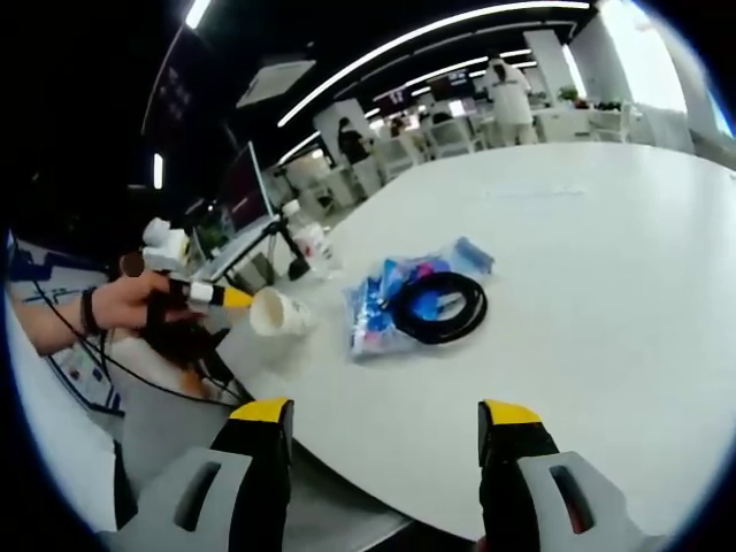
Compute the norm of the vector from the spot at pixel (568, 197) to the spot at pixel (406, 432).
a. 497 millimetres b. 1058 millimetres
a
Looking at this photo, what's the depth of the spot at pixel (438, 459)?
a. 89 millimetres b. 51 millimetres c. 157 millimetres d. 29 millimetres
c
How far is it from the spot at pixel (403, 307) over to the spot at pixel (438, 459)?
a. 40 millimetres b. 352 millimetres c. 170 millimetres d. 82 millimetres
c
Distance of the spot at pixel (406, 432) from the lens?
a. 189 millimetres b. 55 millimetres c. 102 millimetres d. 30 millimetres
a
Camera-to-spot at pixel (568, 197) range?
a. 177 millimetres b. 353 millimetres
b
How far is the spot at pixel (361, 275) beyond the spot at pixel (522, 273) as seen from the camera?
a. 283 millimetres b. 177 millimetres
b
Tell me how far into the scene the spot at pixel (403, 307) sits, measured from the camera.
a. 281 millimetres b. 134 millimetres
a
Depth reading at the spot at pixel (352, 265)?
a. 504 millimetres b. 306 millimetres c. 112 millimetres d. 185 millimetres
a
